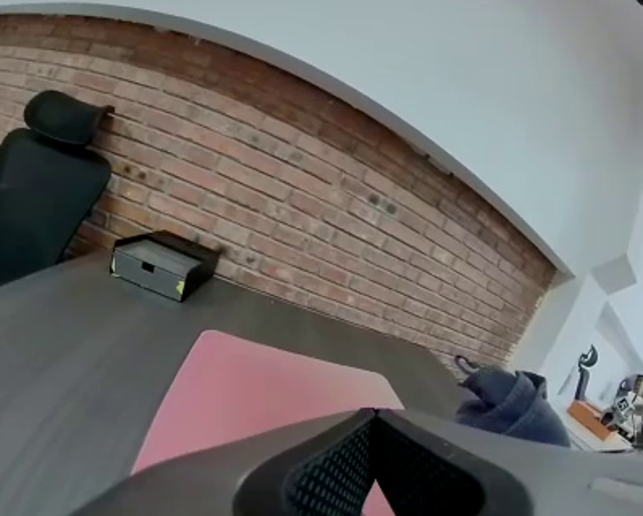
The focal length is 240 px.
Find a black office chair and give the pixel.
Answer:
(29,194)

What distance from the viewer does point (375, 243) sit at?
2.788 feet

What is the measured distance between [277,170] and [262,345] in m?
0.53

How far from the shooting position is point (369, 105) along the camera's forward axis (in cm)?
67.4

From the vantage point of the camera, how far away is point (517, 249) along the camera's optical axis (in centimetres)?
93.0

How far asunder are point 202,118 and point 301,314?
70.1 cm

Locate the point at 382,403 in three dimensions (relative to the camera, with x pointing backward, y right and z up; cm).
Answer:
(-44.9, 12.0, -31.0)

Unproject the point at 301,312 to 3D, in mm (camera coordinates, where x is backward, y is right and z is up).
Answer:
(-798, -70, -180)

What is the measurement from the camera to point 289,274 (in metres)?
0.83

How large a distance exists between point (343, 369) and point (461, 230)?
2.375 ft

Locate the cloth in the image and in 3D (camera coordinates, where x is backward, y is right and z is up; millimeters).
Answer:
(512,410), at (-97, 109, -88)

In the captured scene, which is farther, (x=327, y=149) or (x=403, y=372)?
(x=327, y=149)

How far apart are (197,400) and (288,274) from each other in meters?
0.55

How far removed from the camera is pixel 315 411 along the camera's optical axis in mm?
369

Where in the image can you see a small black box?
(160, 264)

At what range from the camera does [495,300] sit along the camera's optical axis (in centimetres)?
96.0

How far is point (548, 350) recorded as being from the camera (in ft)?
2.79

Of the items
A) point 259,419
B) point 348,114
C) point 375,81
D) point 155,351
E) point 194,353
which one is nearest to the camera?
point 259,419

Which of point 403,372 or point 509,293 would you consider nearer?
point 403,372

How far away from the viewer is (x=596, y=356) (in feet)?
3.41
